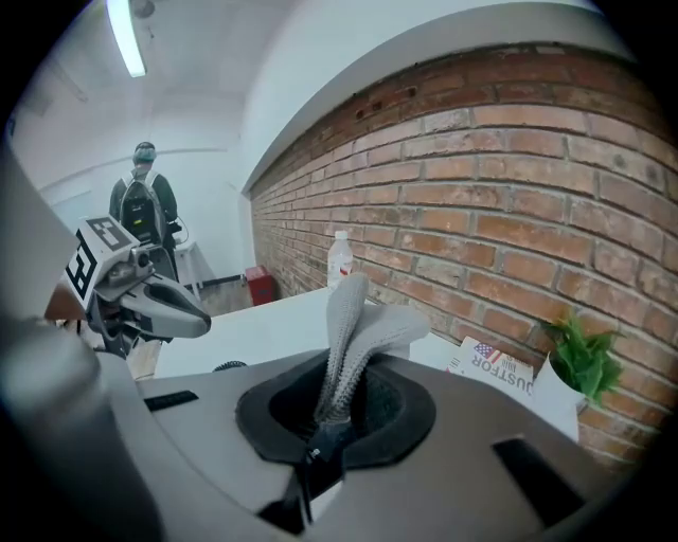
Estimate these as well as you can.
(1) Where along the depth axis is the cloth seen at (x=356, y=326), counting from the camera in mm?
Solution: 104
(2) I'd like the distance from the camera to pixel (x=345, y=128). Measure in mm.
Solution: 472
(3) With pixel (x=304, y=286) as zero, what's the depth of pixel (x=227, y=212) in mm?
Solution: 1181
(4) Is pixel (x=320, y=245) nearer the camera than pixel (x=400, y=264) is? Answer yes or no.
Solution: no
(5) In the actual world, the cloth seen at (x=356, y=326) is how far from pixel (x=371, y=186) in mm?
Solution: 458
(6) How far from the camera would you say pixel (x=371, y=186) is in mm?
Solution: 449
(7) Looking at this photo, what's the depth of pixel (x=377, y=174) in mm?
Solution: 421
